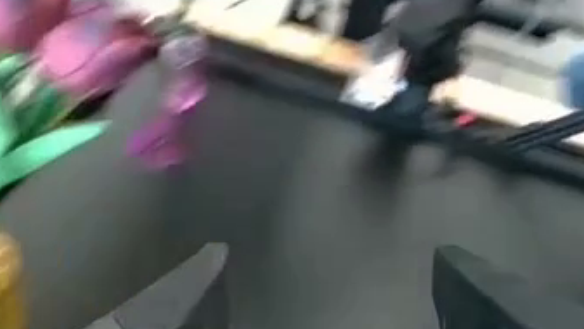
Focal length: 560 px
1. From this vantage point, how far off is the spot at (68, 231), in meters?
approx. 0.524 meters
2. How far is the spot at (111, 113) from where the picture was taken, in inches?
approx. 26.5 inches
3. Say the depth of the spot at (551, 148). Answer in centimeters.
approx. 75.4 centimeters
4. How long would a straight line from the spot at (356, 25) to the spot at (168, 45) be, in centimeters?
approx. 54.9 centimeters
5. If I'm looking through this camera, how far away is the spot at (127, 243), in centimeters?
approx. 52.5 centimeters
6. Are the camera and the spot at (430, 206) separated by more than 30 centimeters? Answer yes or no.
yes
